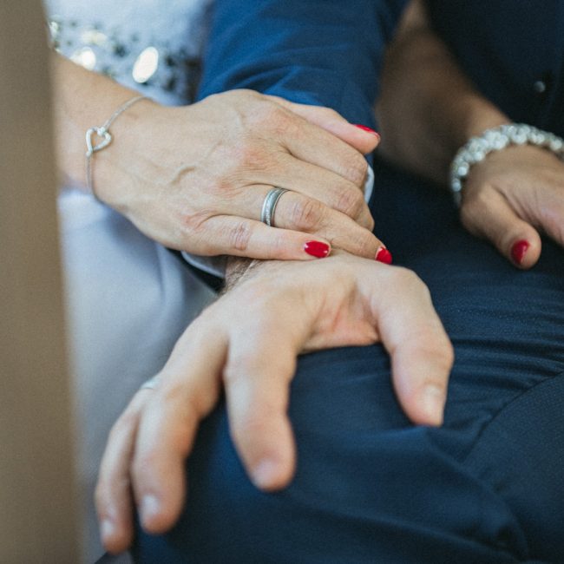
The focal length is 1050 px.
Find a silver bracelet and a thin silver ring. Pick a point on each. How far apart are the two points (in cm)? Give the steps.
Silver bracelet: at (103, 140), depth ≈ 55.2 cm
Thin silver ring: at (271, 205), depth ≈ 50.9 cm
Difference across the image ≈ 9.6 cm
Depth difference = 55.2 − 50.9 = 4.3 cm
Total distance = √(difference across the image² + depth difference²) = √(9.6² + 4.3²) = 10.5 cm
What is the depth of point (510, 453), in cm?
41.5
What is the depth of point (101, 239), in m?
0.546
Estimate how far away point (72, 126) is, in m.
0.558
